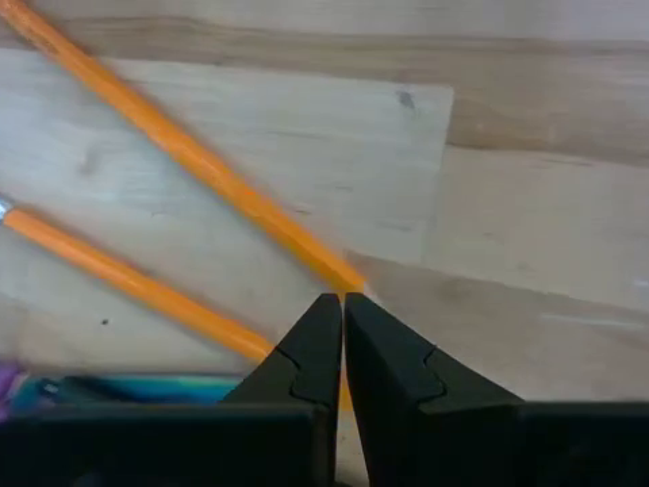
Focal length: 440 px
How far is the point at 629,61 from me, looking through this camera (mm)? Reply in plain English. From the lens, the point at 629,61 is about 88 mm away.
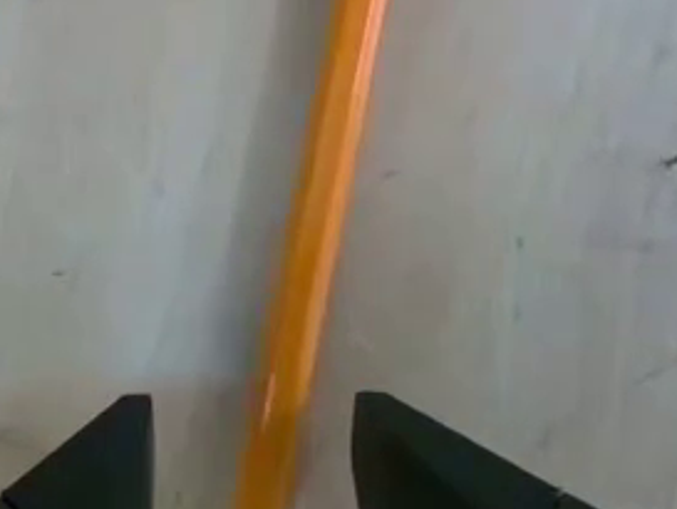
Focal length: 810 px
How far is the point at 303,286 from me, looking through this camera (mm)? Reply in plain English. From the lens, the point at 303,286 is about 116 mm away.
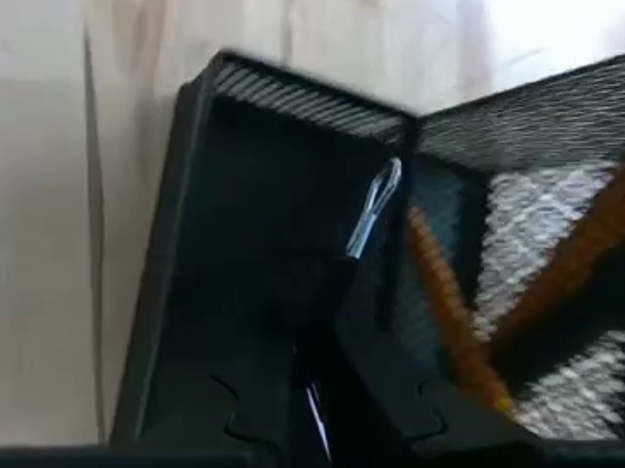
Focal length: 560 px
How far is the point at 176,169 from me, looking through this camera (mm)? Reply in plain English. From the lens, the point at 176,169 is about 129 mm away.
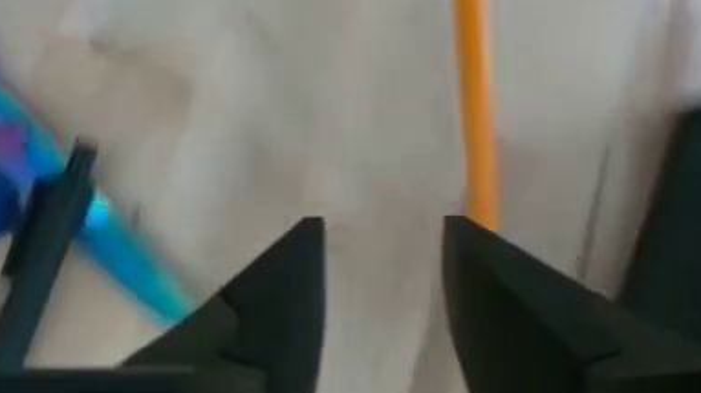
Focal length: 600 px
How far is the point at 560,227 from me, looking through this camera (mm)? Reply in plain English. From the lens, the point at 560,227 is about 196 mm away.
